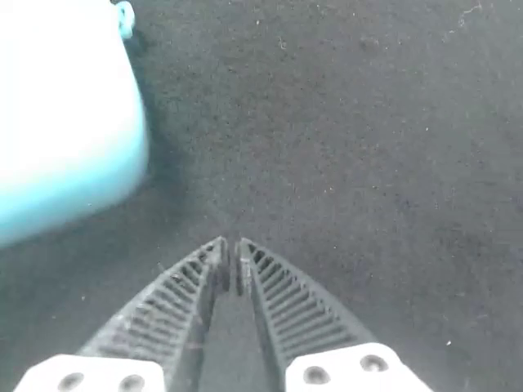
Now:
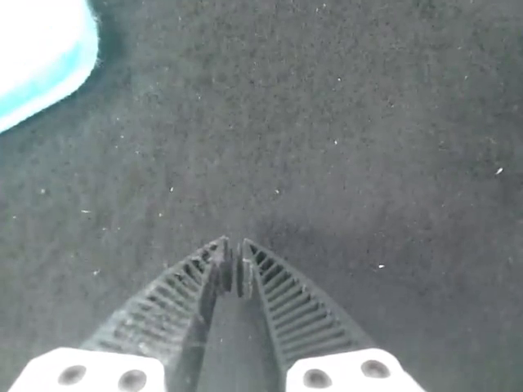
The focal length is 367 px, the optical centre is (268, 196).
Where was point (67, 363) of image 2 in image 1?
on the gripper
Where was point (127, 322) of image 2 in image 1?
on the gripper
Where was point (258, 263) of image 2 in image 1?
on the gripper
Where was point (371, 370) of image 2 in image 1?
on the gripper
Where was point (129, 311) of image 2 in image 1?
on the gripper
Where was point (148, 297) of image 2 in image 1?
on the gripper
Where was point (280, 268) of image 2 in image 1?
on the gripper
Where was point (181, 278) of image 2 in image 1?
on the gripper
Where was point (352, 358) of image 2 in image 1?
on the gripper
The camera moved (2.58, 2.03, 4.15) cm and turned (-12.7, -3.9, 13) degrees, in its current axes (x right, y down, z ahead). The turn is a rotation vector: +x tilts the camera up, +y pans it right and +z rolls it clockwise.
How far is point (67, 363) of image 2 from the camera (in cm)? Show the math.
Match in image 1: it moves with the camera, so can't triangulate
Depth ≈ 7.4 cm
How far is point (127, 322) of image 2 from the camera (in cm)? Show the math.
Match in image 1: it moves with the camera, so can't triangulate
Depth ≈ 8.9 cm
